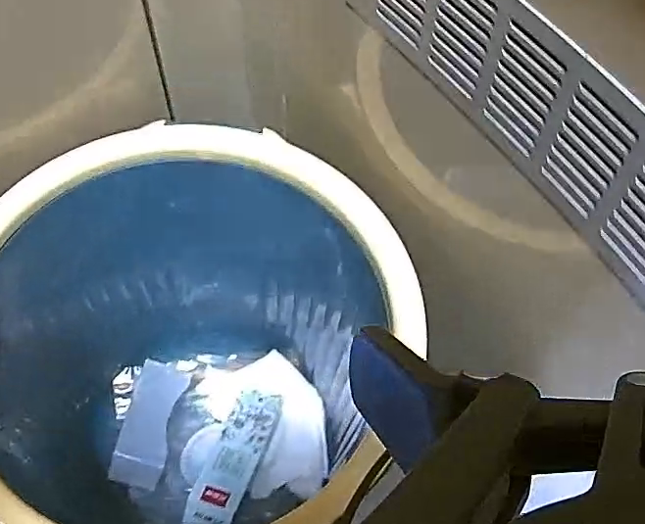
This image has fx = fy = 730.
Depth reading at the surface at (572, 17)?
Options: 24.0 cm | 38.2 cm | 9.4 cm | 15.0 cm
24.0 cm
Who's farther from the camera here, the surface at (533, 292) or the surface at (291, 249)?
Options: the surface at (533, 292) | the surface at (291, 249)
the surface at (291, 249)
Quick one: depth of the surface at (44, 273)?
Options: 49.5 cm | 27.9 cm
49.5 cm
